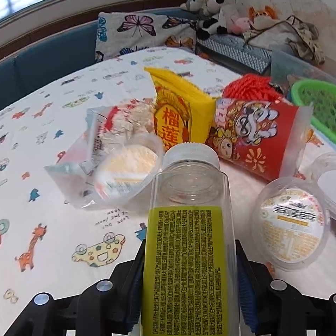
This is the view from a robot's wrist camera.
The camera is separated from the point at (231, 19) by 40.6in.
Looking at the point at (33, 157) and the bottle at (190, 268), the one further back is the point at (33, 157).
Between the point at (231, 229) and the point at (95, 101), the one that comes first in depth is the point at (231, 229).
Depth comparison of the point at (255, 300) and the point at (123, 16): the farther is the point at (123, 16).
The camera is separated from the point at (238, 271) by 3.3in.
